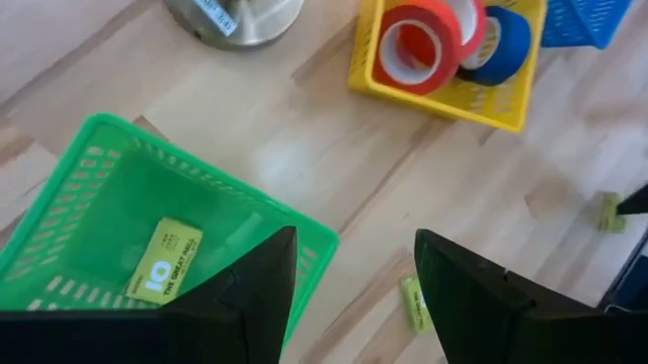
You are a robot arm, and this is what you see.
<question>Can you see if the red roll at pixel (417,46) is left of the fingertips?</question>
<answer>No.</answer>
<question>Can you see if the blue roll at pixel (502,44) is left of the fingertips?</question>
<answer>No.</answer>
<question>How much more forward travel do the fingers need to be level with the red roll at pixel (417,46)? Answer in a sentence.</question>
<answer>Ignoring sideways offset, the red roll at pixel (417,46) is ahead of the fingertips along the gripper's axis by 15.3 cm.</answer>
